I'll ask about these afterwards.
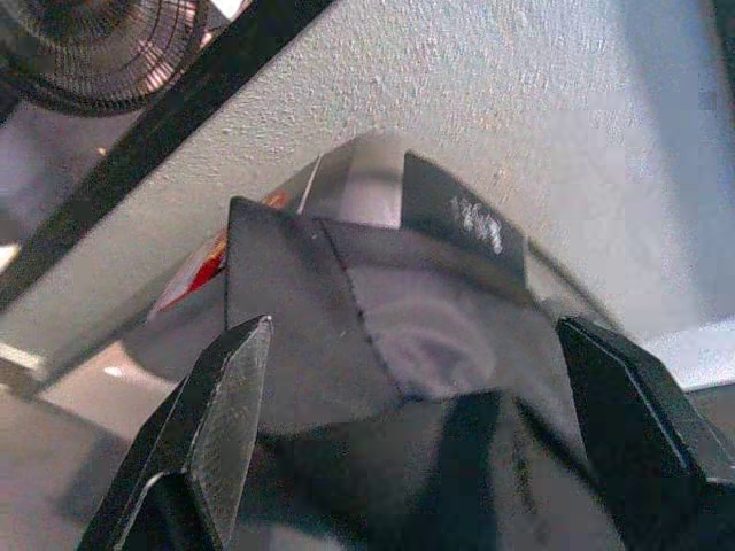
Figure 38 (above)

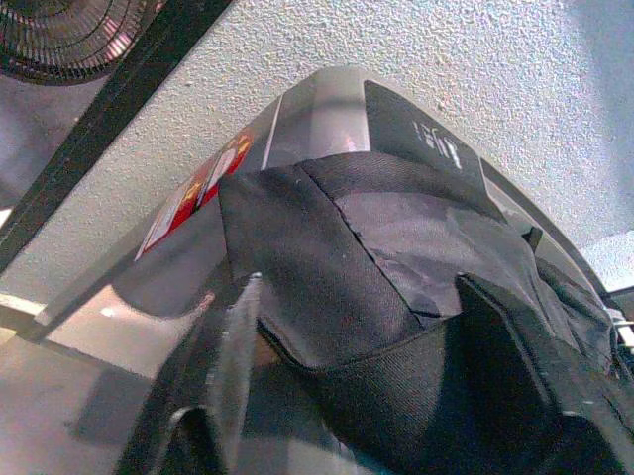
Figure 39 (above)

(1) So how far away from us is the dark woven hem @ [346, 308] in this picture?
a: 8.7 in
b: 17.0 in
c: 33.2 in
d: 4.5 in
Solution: d: 4.5 in
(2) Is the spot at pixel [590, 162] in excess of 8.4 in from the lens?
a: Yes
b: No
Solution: a: Yes
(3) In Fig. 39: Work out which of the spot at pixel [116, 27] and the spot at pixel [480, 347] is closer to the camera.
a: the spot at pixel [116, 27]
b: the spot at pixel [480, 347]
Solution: b: the spot at pixel [480, 347]
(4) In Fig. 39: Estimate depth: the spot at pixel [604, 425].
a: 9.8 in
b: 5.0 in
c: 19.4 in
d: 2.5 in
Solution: d: 2.5 in
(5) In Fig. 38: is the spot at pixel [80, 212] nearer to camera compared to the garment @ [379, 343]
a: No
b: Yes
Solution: a: No
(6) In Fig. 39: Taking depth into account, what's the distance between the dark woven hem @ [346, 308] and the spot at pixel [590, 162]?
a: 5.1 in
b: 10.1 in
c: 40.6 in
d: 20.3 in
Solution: d: 20.3 in
